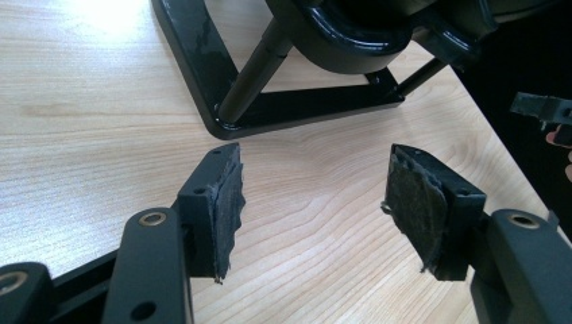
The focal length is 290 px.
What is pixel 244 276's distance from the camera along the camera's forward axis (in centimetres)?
16.7

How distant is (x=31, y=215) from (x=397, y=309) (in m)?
0.232

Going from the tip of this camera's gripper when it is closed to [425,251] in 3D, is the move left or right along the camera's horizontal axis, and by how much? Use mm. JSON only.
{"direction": "right", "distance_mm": 31}

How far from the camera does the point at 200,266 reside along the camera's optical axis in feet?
0.248

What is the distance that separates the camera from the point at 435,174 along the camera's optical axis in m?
0.081

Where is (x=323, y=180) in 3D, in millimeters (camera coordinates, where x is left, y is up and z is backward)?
(-30, -15, -237)

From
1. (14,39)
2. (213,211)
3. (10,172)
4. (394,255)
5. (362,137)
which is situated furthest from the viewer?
(362,137)

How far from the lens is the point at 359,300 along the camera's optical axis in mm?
203

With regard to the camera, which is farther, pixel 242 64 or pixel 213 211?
pixel 242 64

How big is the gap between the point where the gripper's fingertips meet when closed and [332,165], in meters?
0.142

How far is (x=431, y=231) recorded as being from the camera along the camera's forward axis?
82 mm

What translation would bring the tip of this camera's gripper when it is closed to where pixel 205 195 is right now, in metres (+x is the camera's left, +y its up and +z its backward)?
(0.029, -0.006, 0.042)

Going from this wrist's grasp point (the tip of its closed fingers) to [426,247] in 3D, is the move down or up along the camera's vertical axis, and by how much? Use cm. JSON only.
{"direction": "down", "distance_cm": 2.3}

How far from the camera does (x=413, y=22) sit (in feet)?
0.588

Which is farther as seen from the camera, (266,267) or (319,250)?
(319,250)

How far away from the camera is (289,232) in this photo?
0.645 ft

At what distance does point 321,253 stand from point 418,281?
0.102 m

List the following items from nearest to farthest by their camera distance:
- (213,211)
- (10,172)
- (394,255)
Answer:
(213,211)
(10,172)
(394,255)

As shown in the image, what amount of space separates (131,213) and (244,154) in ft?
0.269

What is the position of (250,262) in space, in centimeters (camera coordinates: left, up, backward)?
(2.1, -5.9, -17.2)

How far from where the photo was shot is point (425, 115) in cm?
40.3

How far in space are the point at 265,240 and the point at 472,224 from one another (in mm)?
131

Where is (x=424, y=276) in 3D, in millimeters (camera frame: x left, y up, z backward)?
(-119, -98, -251)

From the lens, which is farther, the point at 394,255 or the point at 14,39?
the point at 394,255

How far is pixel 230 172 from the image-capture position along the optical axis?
87mm

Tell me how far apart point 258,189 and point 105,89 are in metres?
0.110

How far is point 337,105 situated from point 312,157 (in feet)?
0.222
